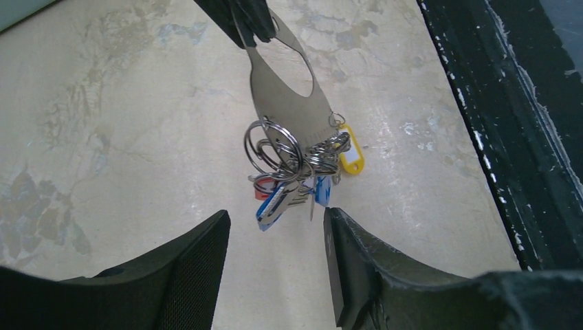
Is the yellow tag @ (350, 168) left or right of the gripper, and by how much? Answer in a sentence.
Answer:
The lateral offset of the yellow tag @ (350, 168) from the gripper fingertips is 5.8 centimetres right.
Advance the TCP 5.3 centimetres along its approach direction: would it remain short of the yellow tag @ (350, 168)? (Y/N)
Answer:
Y
